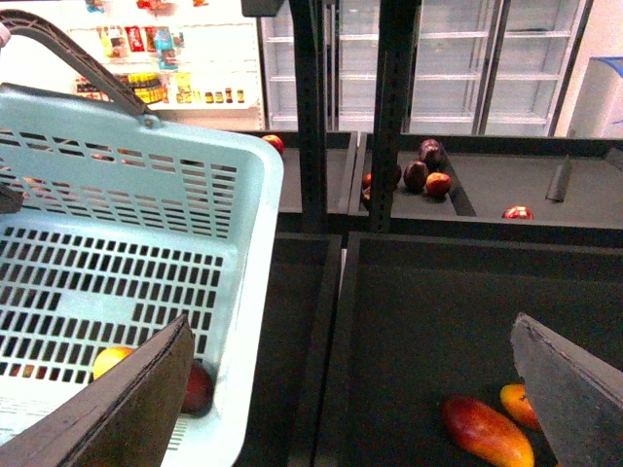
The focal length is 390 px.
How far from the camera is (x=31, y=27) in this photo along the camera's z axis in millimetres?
260

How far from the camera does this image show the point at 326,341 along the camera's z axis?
587 millimetres

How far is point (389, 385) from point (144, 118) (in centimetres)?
48.8

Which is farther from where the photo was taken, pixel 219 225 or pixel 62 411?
pixel 219 225

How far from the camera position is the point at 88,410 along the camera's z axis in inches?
2.64

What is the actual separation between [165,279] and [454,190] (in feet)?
2.670

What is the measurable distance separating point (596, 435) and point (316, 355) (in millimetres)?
502

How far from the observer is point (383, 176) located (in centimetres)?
80.2

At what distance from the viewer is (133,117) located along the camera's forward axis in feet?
1.112

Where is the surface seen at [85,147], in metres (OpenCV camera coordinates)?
(-0.218, -0.087, 0.369)

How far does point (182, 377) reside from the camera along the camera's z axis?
0.302ft

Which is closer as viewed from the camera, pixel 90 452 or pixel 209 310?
pixel 90 452

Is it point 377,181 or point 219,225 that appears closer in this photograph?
point 219,225

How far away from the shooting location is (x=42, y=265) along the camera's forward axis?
46.9cm

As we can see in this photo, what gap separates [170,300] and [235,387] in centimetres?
24.1

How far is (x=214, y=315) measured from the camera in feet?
1.557

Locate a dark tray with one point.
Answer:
(429, 321)

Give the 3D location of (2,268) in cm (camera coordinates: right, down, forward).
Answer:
(-37.1, 3.6, 46.0)
